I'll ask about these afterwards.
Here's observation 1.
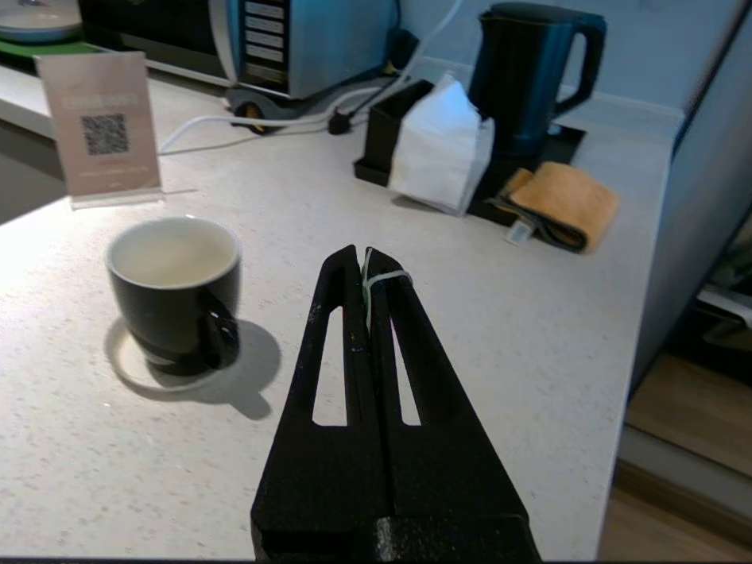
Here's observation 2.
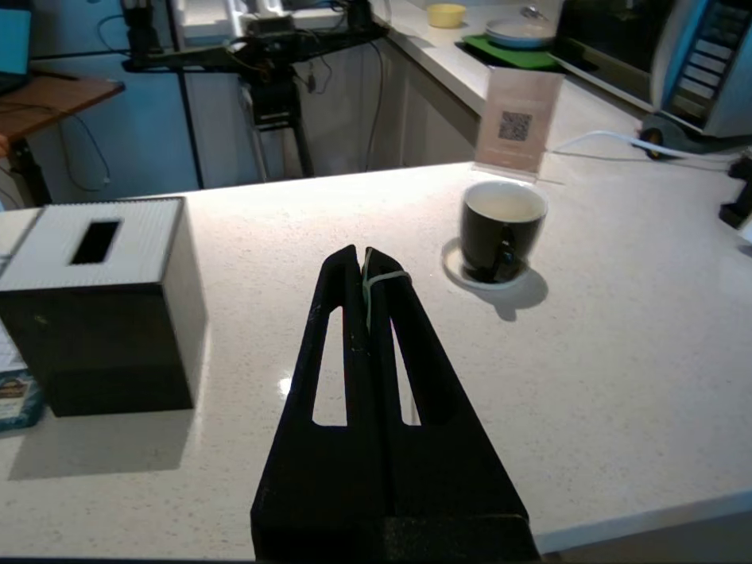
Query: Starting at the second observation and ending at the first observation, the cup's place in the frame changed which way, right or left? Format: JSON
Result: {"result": "left"}
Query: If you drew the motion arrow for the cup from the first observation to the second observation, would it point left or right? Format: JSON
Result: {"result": "right"}
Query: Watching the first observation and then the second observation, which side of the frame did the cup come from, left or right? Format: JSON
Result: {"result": "left"}
